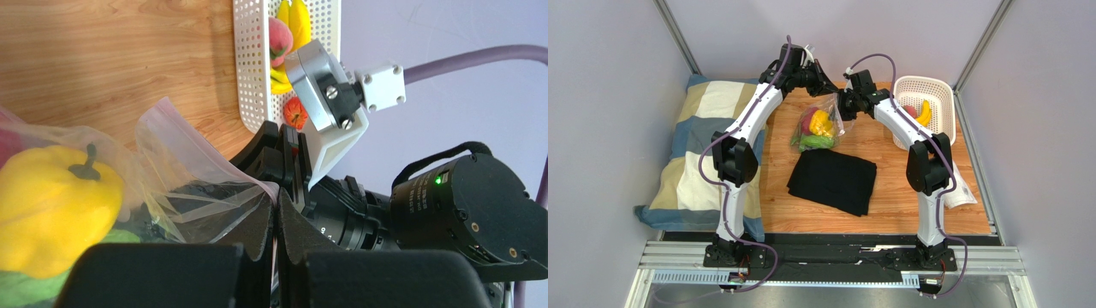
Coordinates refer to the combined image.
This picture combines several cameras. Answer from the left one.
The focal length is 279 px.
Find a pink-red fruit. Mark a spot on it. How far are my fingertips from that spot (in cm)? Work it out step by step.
Where the fingertips would meet: at (276, 192), depth ~ 14.9 cm
Pink-red fruit: at (279, 39), depth ~ 43.6 cm
Ahead = object depth - fingertip depth = 43.6 - 14.9 = 28.7 cm
Right of the fingertips ~ 0.4 cm
Down from the fingertips ~ -20.4 cm
Distance = sqrt(ahead**2 + right**2 + down**2) = sqrt(28.7**2 + 0.4**2 + (-20.4)**2) = 35.2 cm
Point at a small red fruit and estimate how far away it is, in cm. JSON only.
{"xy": [296, 114], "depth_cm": 55.1}
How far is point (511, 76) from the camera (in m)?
0.51
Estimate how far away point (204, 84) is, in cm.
40.9
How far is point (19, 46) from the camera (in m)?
0.24
